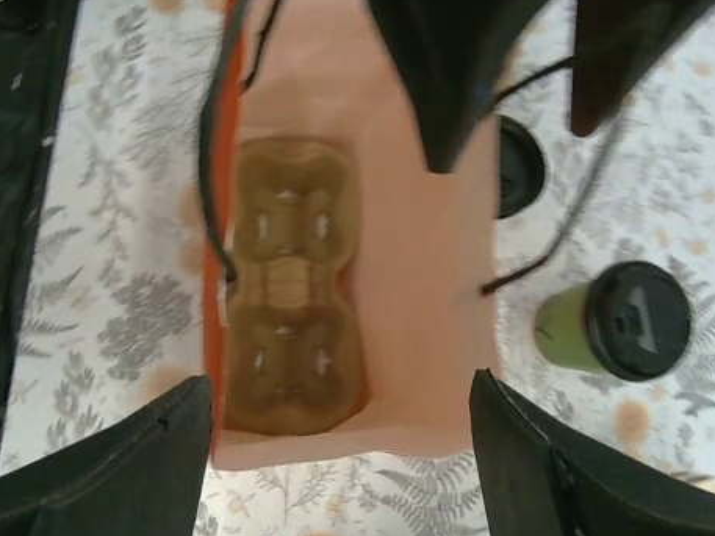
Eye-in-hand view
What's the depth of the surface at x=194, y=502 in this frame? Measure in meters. 0.127 metres
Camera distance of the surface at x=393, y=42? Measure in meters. 0.230 metres
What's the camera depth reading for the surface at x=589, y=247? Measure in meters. 0.583 metres
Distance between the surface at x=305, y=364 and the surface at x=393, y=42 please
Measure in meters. 0.280 metres
